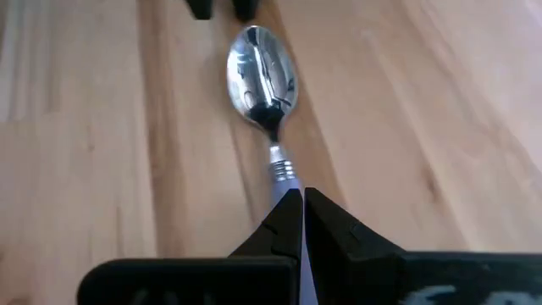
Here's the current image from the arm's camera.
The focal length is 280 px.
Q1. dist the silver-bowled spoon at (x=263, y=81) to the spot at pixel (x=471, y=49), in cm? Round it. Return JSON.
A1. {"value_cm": 11}

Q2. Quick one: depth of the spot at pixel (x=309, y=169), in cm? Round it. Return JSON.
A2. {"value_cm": 13}

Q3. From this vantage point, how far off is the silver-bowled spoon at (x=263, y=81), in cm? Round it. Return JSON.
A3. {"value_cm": 14}

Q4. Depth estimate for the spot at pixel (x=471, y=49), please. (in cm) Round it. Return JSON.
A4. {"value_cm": 15}

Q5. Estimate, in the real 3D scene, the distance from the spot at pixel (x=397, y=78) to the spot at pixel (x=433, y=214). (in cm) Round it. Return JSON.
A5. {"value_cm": 7}

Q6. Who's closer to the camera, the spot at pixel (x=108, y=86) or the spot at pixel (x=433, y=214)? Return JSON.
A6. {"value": "spot at pixel (x=433, y=214)"}

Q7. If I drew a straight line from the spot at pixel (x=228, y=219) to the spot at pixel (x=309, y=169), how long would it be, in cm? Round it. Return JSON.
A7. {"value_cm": 4}

